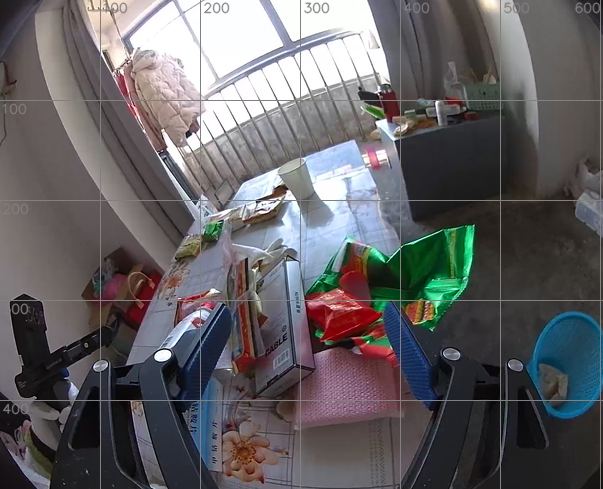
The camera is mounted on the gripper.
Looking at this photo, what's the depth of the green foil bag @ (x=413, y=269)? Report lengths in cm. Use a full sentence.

Looking through the camera, the green foil bag @ (x=413, y=269) is about 25.1 cm away.

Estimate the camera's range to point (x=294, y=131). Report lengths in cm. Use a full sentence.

Along the camera's viewing axis, point (x=294, y=131) is 208.4 cm out.

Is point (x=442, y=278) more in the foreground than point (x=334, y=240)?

yes

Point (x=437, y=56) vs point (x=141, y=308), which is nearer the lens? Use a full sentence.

Looking at point (x=437, y=56) and point (x=141, y=308), what sits nearer the lens is point (x=437, y=56).

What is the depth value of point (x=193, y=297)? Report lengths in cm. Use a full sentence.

From the viewpoint of this photo, point (x=193, y=297) is 43.0 cm away.

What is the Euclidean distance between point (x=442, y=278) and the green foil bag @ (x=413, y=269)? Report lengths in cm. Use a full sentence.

The straight-line distance between point (x=442, y=278) and the green foil bag @ (x=413, y=269) is 4.8 cm.

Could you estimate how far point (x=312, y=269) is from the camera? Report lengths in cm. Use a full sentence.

Point (x=312, y=269) sits 38.1 cm from the camera.

